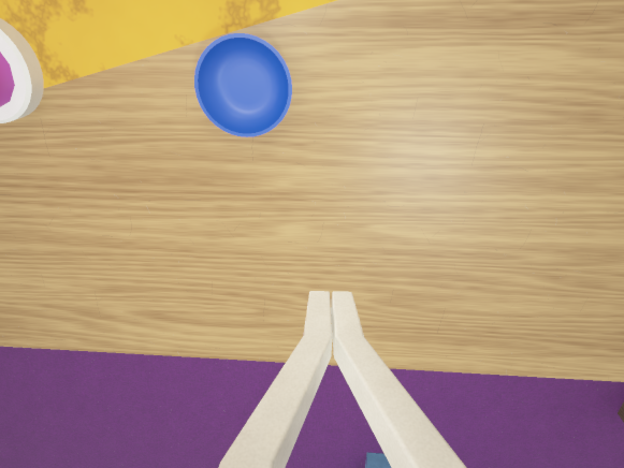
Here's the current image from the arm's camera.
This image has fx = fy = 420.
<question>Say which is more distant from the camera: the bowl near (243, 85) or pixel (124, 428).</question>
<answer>Pixel (124, 428).</answer>
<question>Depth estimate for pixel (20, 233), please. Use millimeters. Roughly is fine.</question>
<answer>About 452 mm.</answer>
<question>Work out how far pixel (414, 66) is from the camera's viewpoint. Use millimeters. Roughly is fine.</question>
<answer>About 348 mm.</answer>
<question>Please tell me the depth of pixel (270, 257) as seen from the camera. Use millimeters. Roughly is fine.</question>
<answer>About 447 mm.</answer>
